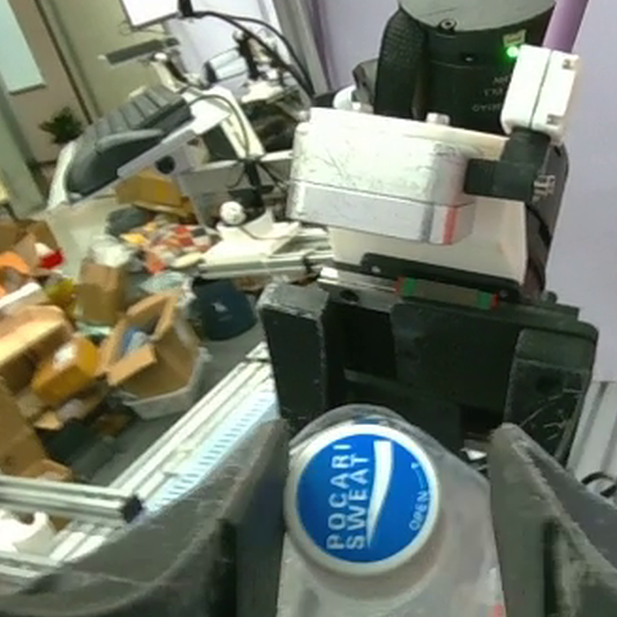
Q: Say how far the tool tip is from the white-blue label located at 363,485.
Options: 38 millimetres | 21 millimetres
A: 21 millimetres
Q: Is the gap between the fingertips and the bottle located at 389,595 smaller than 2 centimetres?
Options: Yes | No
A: No
